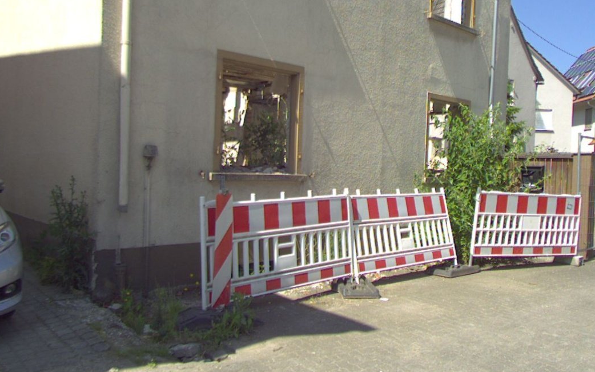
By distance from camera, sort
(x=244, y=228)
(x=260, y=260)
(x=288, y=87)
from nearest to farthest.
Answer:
1. (x=244, y=228)
2. (x=260, y=260)
3. (x=288, y=87)

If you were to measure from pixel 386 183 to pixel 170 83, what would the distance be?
151 inches

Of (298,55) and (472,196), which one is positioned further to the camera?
(472,196)

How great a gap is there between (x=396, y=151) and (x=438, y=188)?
1.28 m

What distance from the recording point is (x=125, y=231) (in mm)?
5653

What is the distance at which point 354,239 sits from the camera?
8.01 m

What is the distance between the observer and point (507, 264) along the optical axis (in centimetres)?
859

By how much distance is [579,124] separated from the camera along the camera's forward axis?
43209 millimetres

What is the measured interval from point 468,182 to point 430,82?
5.47 ft

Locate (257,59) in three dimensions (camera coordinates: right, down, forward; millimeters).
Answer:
(-471, -1437, 6668)

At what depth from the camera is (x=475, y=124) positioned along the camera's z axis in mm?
9481

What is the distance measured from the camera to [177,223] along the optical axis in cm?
607

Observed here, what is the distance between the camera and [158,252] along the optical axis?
5894 millimetres

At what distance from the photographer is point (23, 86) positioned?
293 inches

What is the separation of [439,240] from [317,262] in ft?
7.07

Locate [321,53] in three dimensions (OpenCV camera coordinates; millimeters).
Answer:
(316, -1675, 7418)

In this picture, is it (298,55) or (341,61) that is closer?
(298,55)

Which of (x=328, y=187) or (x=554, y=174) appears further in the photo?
(x=554, y=174)

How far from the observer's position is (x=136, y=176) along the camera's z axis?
5.73 m

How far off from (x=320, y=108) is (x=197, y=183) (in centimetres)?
211

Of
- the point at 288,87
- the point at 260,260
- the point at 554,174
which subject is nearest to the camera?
the point at 260,260

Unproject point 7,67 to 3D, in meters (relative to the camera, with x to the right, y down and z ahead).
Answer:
(-4.15, -1.64, 8.08)

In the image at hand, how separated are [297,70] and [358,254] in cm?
256
